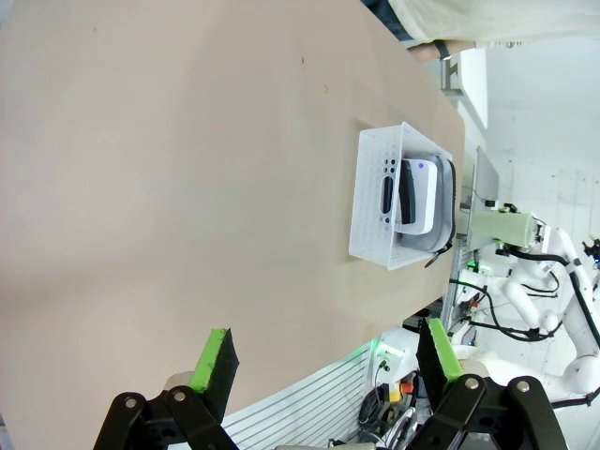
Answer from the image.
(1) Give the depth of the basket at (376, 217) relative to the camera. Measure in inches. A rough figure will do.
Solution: The basket at (376, 217) sits about 19 in away.
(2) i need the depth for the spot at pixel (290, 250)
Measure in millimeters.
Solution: Approximately 413 mm.
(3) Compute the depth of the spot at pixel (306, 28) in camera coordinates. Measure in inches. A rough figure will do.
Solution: The spot at pixel (306, 28) sits about 14 in away.
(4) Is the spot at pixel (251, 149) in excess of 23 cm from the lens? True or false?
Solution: True.
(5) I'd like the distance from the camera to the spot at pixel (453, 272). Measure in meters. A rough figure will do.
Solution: The spot at pixel (453, 272) sits about 1.94 m away.
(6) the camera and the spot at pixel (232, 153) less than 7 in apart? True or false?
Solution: False.
